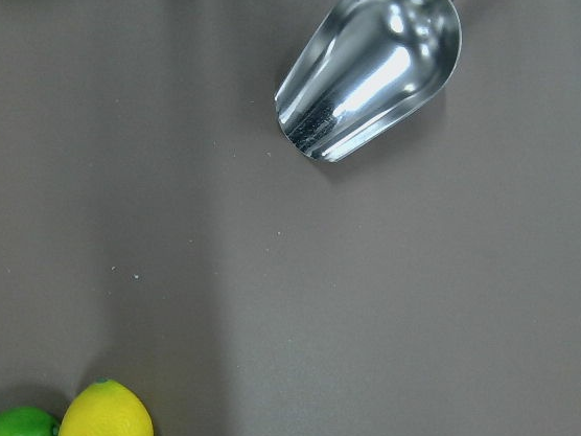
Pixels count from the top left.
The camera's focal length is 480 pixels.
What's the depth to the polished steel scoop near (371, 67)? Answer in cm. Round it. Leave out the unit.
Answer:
36
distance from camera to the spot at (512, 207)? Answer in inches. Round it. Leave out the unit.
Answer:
15
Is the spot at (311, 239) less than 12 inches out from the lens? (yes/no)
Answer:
No
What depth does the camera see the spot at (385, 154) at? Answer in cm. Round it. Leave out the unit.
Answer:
38
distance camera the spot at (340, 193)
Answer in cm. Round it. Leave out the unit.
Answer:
38
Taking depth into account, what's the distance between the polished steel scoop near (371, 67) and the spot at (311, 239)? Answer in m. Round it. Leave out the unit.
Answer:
0.14
